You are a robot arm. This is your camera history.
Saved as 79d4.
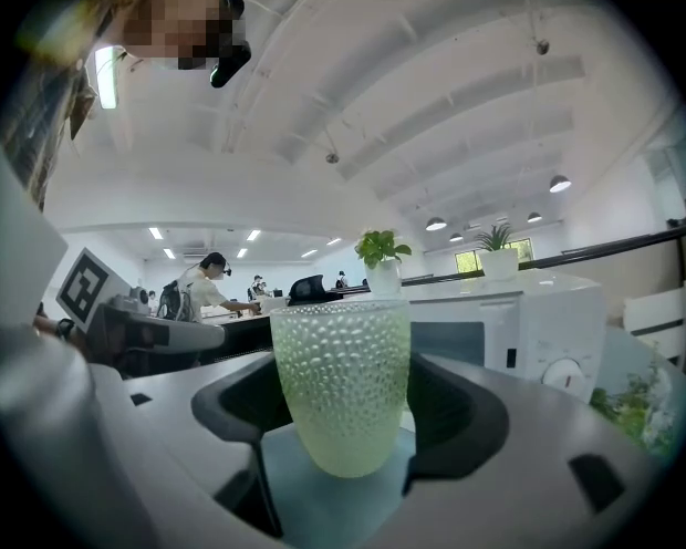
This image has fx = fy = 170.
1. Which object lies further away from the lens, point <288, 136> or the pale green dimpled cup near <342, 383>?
Point <288, 136>
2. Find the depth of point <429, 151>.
Around 2.83 meters
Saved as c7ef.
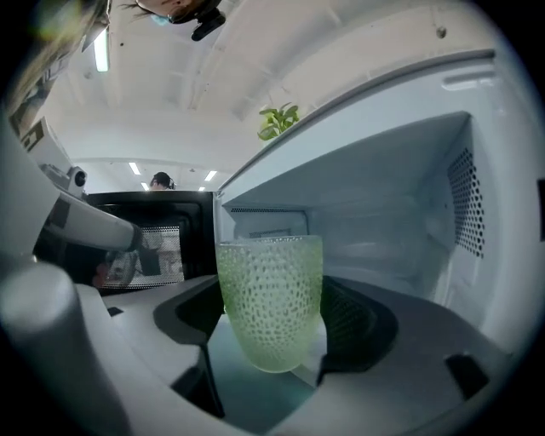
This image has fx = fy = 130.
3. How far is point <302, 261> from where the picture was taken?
Around 0.06 meters
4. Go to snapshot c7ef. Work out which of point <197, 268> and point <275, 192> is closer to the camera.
Point <275, 192>
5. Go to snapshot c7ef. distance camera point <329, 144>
Around 0.07 meters
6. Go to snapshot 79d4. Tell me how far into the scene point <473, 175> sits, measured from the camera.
Around 3.11 meters
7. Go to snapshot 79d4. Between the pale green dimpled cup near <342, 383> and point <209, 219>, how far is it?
Around 3.02 meters
